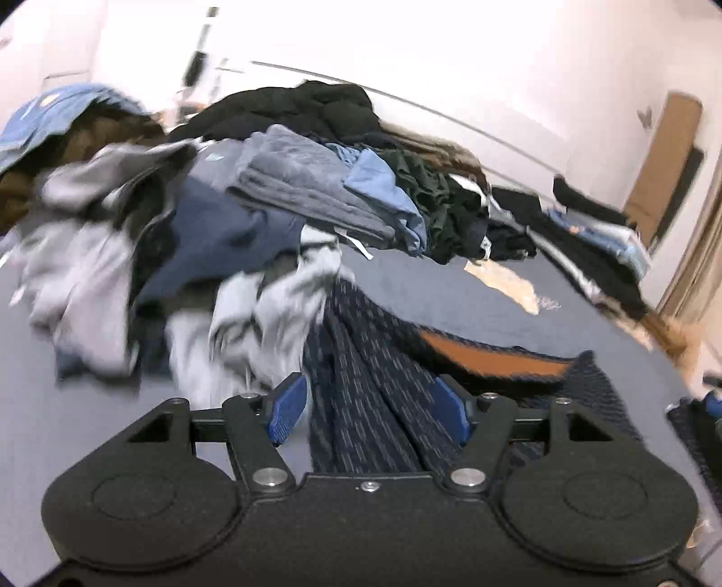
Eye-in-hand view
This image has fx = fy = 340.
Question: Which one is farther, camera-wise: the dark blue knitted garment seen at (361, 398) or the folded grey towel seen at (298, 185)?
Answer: the folded grey towel

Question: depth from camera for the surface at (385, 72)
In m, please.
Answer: 1.279 m

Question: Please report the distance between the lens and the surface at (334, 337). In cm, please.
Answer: 29.1 cm

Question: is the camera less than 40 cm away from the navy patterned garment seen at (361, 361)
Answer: yes

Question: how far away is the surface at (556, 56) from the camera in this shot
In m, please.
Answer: 1.227 m

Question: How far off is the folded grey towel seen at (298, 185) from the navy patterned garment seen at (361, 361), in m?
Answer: 0.379 m

